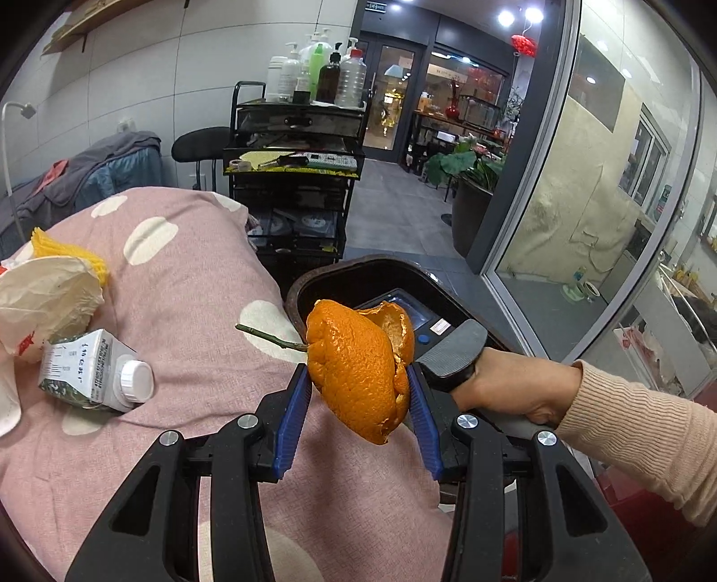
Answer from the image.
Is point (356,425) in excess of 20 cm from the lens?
no
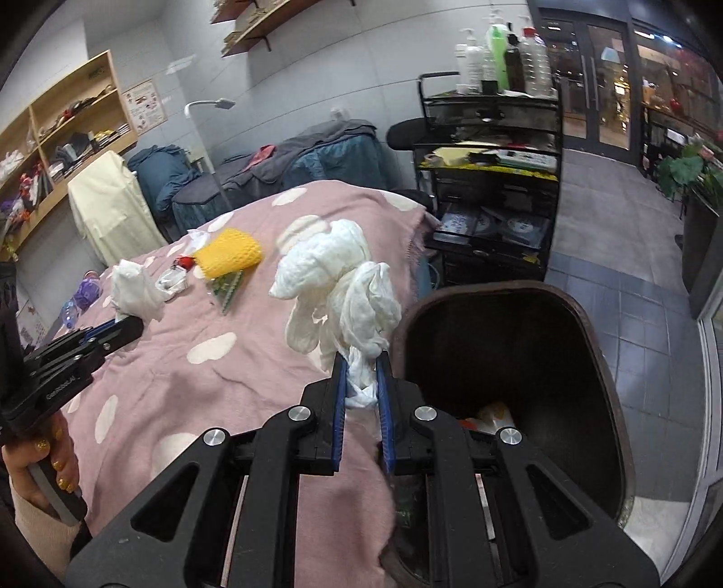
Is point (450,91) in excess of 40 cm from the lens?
yes
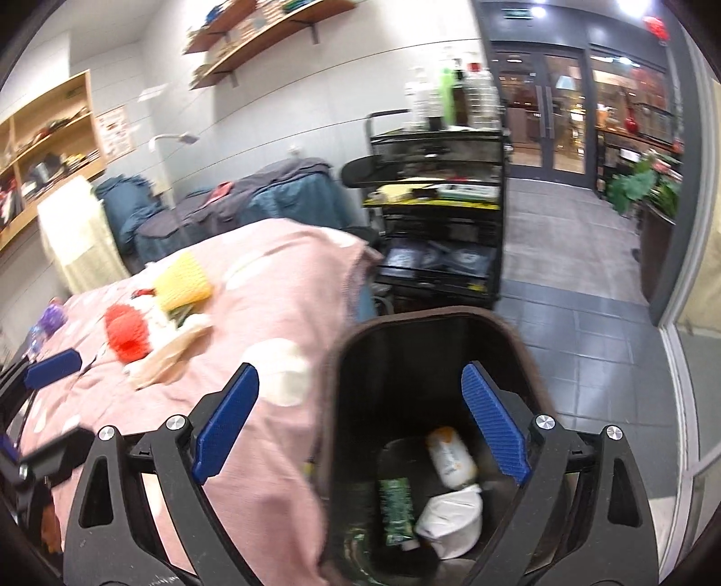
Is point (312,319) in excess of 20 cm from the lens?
yes
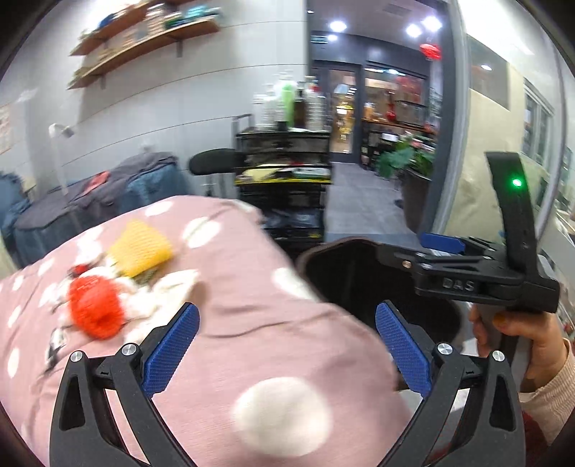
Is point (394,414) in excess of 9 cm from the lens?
yes
